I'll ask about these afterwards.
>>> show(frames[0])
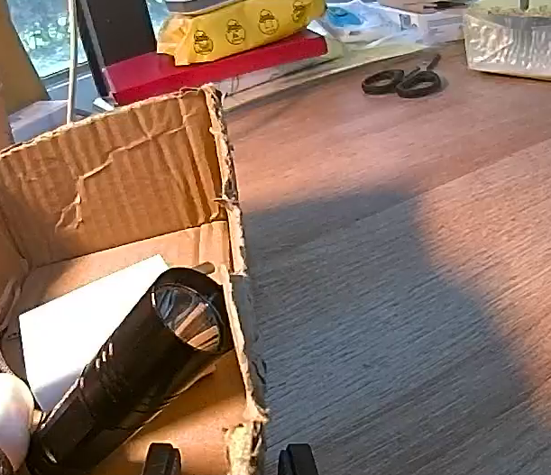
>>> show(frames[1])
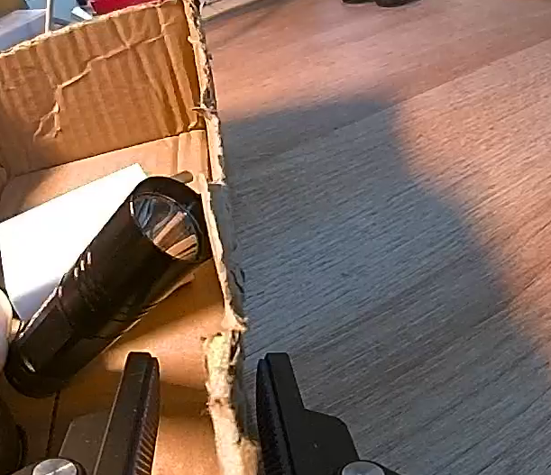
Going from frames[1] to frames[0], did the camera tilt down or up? up
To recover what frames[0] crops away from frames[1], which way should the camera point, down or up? down
